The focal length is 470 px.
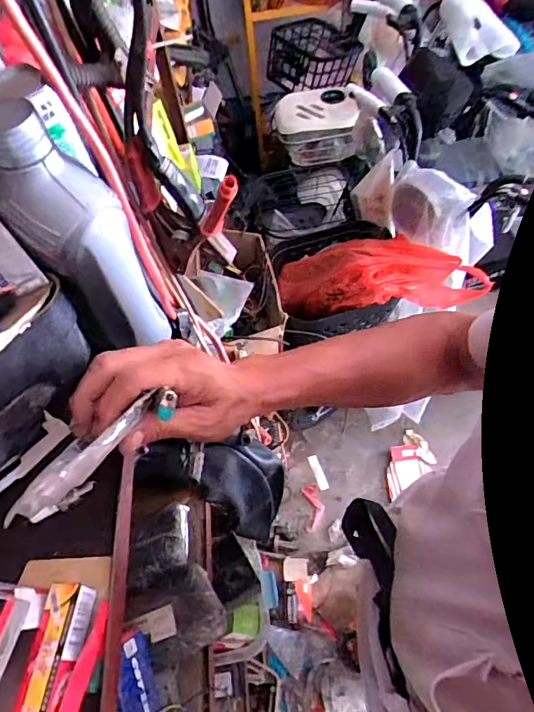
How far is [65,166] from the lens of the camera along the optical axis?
12.33 inches

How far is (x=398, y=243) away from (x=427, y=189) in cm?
12.9

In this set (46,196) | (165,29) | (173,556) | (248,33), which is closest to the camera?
(46,196)

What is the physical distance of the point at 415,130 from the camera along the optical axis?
1.106 m

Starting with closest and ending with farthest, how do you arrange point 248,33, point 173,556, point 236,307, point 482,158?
point 173,556
point 236,307
point 482,158
point 248,33

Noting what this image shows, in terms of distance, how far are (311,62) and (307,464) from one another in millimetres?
1512

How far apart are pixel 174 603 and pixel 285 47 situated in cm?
194.0

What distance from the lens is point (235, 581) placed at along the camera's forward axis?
75.9 centimetres

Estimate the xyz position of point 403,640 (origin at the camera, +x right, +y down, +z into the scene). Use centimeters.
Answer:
(11.3, 23.6, 38.7)

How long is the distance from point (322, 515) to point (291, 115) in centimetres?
139.0

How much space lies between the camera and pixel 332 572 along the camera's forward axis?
4.715 feet

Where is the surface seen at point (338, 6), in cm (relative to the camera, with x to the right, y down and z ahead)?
(27.7, -135.9, 181.6)

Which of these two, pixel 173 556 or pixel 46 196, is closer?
pixel 46 196

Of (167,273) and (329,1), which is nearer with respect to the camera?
(167,273)

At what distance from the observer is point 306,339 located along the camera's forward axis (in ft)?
3.825

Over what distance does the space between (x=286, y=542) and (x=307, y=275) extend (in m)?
0.867

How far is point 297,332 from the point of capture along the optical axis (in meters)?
1.151

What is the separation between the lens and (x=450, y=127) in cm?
113.8

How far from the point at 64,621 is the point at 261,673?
3.135 ft

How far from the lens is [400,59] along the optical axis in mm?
1277

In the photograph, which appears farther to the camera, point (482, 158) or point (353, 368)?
point (482, 158)

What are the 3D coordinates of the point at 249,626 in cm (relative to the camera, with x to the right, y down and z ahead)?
(-3.1, 46.9, 80.8)

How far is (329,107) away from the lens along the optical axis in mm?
1649
